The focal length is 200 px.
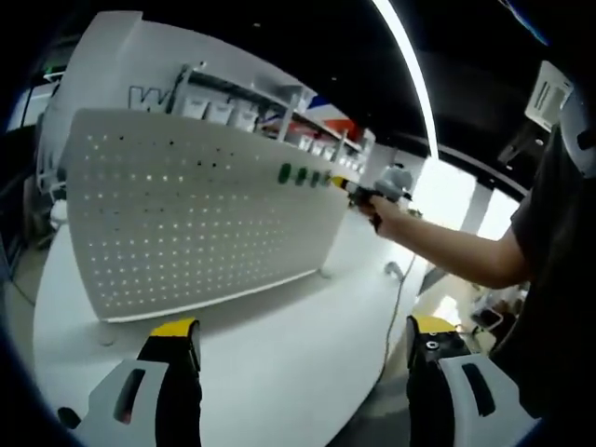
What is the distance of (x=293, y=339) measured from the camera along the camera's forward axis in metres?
0.39

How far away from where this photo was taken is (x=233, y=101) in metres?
2.26

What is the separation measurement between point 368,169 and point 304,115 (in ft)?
9.38

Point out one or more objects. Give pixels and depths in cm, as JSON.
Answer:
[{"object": "desk", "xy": [280, 354], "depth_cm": 33.9}]

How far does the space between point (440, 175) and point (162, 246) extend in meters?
5.79

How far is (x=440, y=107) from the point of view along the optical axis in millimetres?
2237

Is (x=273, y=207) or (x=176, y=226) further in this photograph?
(x=273, y=207)

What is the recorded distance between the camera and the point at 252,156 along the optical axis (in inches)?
12.68

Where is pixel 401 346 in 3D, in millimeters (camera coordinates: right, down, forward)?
(284, 334, 429)

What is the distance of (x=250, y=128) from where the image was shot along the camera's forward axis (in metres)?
2.17

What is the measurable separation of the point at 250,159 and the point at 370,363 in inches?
19.74

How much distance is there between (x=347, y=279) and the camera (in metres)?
0.71

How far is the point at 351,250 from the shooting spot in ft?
3.33

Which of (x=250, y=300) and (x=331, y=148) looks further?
(x=331, y=148)

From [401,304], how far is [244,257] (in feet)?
1.98

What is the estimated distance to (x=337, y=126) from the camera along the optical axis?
402.7 cm

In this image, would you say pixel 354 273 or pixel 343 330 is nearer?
pixel 343 330

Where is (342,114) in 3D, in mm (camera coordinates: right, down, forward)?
(966, -2643, 3992)
